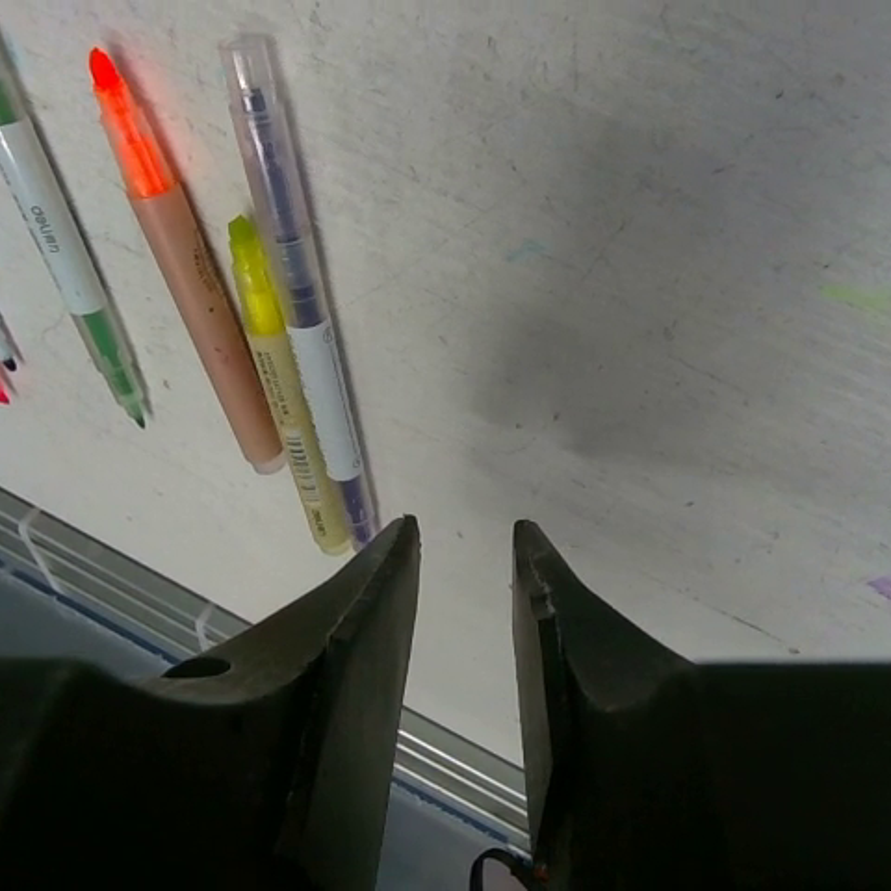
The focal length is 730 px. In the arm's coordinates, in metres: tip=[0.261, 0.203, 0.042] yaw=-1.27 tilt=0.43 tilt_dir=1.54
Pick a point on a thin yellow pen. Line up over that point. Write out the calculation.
Thin yellow pen: pixel (264, 325)
Going straight down, the gripper lands at: (518, 449)
Offset right in the image ≈ -0.059 m
Offset up in the image ≈ 0.023 m
Image right, in the arm's axes = (cos(yaw), sin(yaw)) = (cos(-1.27), sin(-1.27)) = (0.296, -0.955)
Image up, in the arm's axes = (-sin(yaw), cos(yaw)) = (0.955, 0.296)
Move = offset right * image right + offset up * image up = -0.059 * (0.296, -0.955) + 0.023 * (0.955, 0.296) = (0.005, 0.063) m
Target = tip + move = (0.261, 0.203) + (0.005, 0.063) = (0.266, 0.266) m
Length of the move = sqrt(0.005^2 + 0.063^2) = 0.063 m
Already lined up (within 0.02 m)? 0.063 >= 0.02, so no
